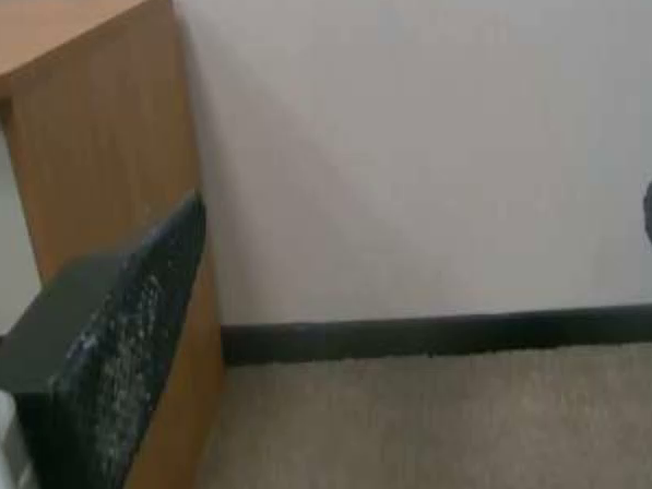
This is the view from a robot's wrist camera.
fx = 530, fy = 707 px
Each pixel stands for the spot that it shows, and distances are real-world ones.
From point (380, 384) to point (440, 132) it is 0.30m.
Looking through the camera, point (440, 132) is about 0.72m away.
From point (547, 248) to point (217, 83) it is 0.51m.
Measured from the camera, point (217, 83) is 0.72m away.
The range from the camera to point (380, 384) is 0.82m.
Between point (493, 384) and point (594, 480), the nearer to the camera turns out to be point (594, 480).
